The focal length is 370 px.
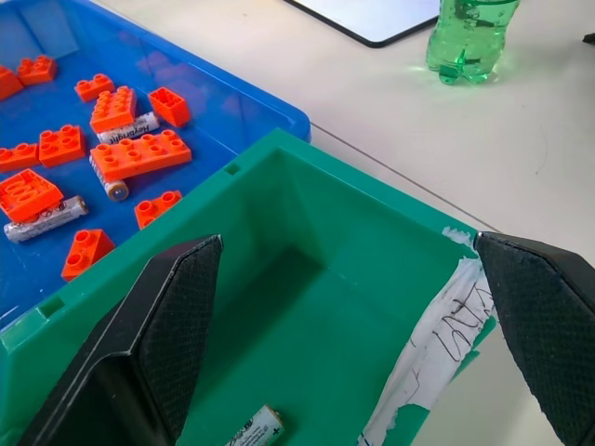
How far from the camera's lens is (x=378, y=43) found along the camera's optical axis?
15.23 inches

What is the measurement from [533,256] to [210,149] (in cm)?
25.7

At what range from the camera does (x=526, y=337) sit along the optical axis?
3.04 inches

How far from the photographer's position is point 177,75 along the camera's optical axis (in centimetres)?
28.2

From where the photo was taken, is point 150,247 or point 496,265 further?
point 150,247

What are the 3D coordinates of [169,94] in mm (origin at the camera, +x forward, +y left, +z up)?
(304, 103, 107)

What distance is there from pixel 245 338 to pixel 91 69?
0.353 m

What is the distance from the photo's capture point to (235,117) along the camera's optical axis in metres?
0.259

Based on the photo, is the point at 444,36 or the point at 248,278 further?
the point at 444,36

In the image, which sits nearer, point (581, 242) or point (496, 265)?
point (496, 265)

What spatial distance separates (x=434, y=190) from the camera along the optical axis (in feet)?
0.873

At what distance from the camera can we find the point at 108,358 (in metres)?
0.055

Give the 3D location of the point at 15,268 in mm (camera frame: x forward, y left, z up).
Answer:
(236, 182, -30)

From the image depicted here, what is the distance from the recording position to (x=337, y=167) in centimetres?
17.0

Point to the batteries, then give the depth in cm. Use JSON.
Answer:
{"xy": [126, 128], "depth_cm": 30.1}

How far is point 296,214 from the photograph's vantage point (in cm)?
20.8

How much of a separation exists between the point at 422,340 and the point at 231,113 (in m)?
0.200

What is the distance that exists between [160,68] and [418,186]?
0.223 metres
